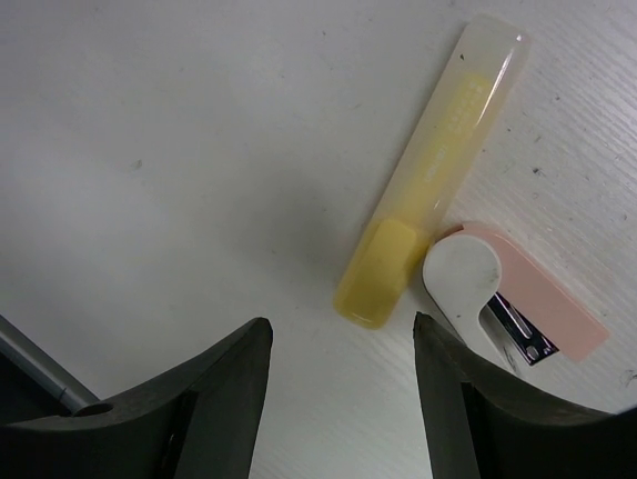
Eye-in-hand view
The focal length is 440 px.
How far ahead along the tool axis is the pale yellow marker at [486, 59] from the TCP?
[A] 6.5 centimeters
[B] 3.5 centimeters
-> A
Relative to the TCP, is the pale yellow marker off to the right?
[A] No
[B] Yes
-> B
